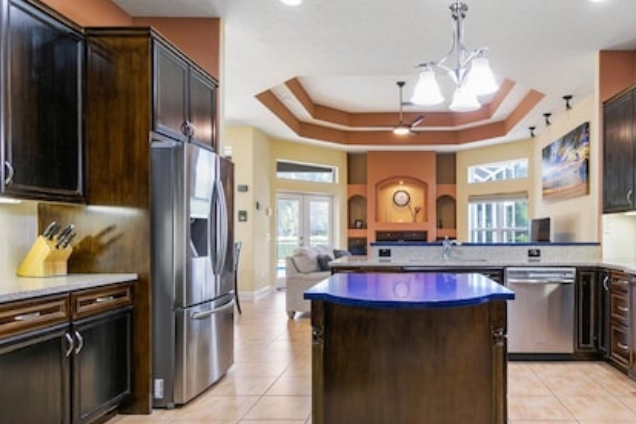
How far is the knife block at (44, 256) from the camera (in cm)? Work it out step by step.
Edge pixels: (16, 270), (67, 270)
True size ≈ 29.7 cm
Size in the image = 67 − 16 = 51 px
Focal length ≈ 490 px
Distance = focal length × true size / size in the image = 490 × 29.7 / 51 = 285.4 cm
